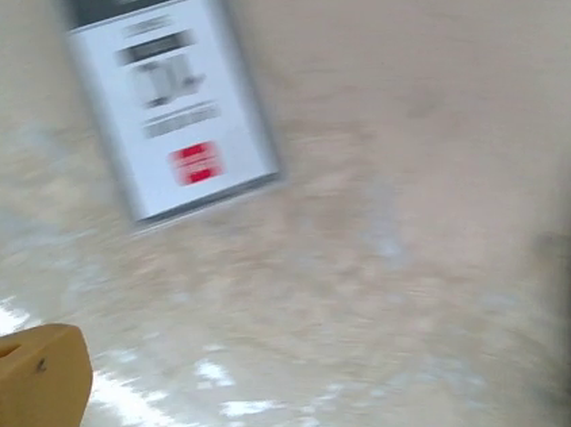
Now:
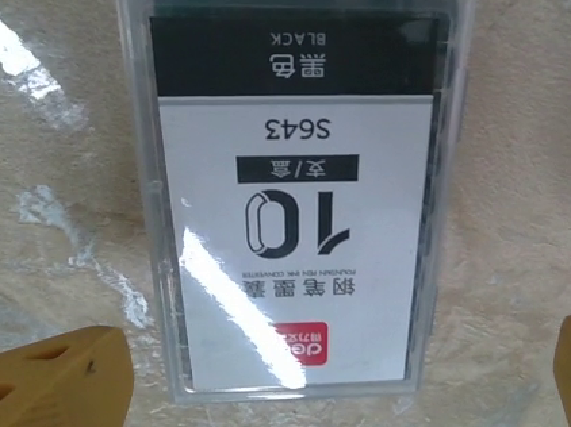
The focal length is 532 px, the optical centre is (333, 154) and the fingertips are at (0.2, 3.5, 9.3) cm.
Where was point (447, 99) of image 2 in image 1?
out of view
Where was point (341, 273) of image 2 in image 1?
[202, 104]
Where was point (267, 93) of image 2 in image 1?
[128, 11]
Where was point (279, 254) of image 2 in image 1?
[161, 99]
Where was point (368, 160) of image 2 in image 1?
[197, 30]
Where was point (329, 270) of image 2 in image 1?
[194, 104]
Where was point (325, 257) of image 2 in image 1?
[194, 95]
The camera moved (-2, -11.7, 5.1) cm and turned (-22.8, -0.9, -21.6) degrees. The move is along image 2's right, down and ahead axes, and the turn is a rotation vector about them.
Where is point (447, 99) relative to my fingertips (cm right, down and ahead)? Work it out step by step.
Same point in image 1: out of view, so can't triangulate
Depth: about 9.1 cm
Right of the camera = (x - centre x) * depth / focal length = (447 - 333) * 9.1 / 532 = 1.9 cm
Down from the camera = (y - centre y) * depth / focal length = (99 - 154) * 9.1 / 532 = -0.9 cm
Offset = (right, down, depth) - fingertips = (1.9, -0.9, 9.1) - (0.2, 3.5, 9.3) = (1.7, -4.4, -0.2) cm
Between the fingers? no
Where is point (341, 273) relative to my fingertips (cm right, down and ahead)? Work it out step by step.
Same point in image 1: (202, 104)
Lens distortion: small
Corrected for the turn = (202, 104) rotated by (22.8, 0.9, 21.6) degrees = (267, -178)
Shift in y = -178 - 273 = -451 px
Pixels from centre = -178 - 154 = -332 px
Depth = (focal length * move down - pixels from centre * move ahead) / shift = (532 * (-11.7) - (-332) * 5.1) / (-451) = (-6224.4 - (-1693.2)) / (-451) = -4531.2 / (-451) = 10.0 cm
Right of the camera = (x - centre x) * depth / focal length = (341 - 333) * 10.0 / 532 = 0.2 cm
Down from the camera = (y - centre y) * depth / focal length = (273 - 154) * 10.0 / 532 = 2.2 cm
Offset = (right, down, depth) - fingertips = (0.2, 2.2, 10.0) - (0.2, 3.5, 9.3) = (0.0, -1.3, 0.7) cm
Between the fingers? maybe
